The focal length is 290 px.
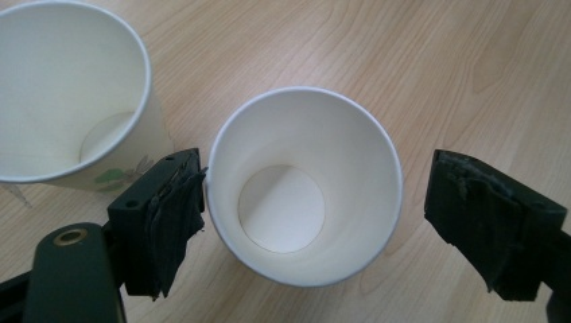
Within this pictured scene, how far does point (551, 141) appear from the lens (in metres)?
0.221

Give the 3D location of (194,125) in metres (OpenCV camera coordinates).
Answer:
(-0.059, -0.023, 0.189)

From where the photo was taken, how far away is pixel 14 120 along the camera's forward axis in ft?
0.415

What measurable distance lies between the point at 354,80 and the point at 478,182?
15.4 cm

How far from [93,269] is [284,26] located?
21.1cm

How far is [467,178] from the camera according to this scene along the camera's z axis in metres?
0.079

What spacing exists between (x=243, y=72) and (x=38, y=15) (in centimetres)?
11.4

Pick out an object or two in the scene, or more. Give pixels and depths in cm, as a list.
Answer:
- paper cup (303, 187): 17.3 cm

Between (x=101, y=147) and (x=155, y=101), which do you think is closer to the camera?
(x=155, y=101)

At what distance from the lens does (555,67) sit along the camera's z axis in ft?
0.801

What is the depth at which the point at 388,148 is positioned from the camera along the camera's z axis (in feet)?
0.327

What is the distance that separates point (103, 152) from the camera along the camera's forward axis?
0.101 metres

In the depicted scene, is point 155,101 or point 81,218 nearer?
point 155,101

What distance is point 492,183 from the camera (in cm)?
7.4

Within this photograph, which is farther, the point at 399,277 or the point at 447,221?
the point at 399,277

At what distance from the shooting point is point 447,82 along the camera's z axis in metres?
0.225

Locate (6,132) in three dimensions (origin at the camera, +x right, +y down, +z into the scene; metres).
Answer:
(-0.117, -0.012, 0.122)
